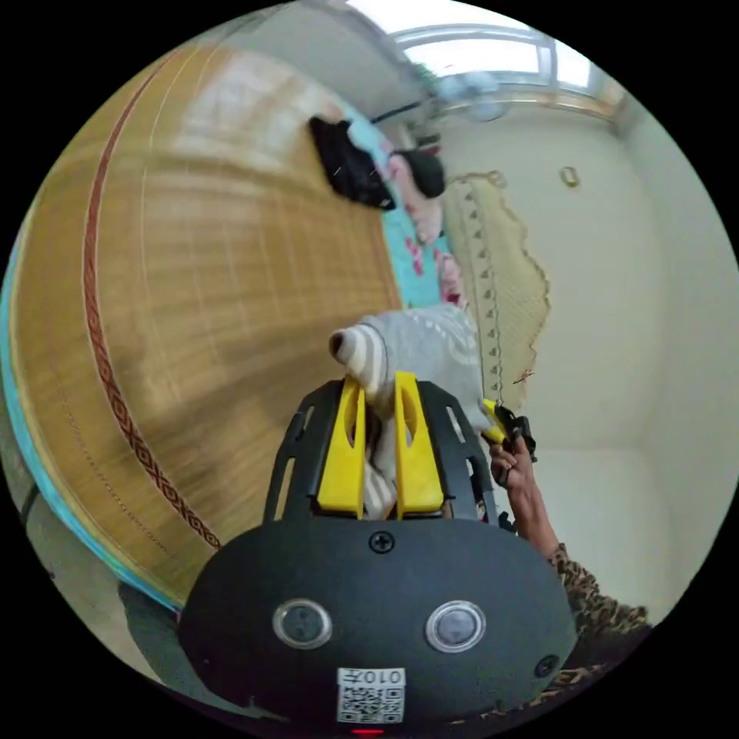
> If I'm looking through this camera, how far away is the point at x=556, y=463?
The camera's distance to the point at x=556, y=463 comes out to 74.7in.
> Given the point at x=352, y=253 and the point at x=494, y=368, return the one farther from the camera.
Of the pair the point at x=352, y=253 and the point at x=494, y=368, the one farther out is the point at x=494, y=368.
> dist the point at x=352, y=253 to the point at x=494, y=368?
The vector from the point at x=352, y=253 to the point at x=494, y=368 has a length of 71.6in.
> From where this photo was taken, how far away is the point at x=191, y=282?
The range from the camera to the point at x=191, y=282 is 8.4in.
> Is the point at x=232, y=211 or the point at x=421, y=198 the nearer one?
Comparing how far the point at x=232, y=211 and the point at x=421, y=198 are from the camera, the nearer is the point at x=232, y=211.
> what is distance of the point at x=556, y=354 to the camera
Looking through the camera, the point at x=556, y=354 is about 63.5in away.
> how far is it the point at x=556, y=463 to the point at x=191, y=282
Measured point to point, the point at x=556, y=463 and the point at x=191, y=282 are 124.9in apart.
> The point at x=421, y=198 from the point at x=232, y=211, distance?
Taking depth into account, the point at x=421, y=198 and the point at x=232, y=211 are 46.3in apart.
